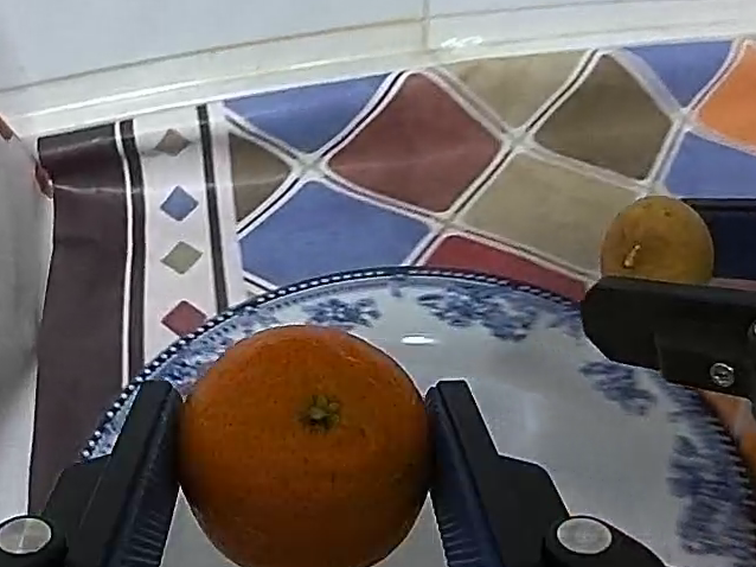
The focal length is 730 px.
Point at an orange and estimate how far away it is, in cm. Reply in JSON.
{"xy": [300, 433], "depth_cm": 9.4}
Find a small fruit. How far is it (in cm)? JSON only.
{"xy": [655, 240], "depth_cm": 13.7}
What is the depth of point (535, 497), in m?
0.086
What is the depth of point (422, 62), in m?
0.353
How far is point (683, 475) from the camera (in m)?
0.203
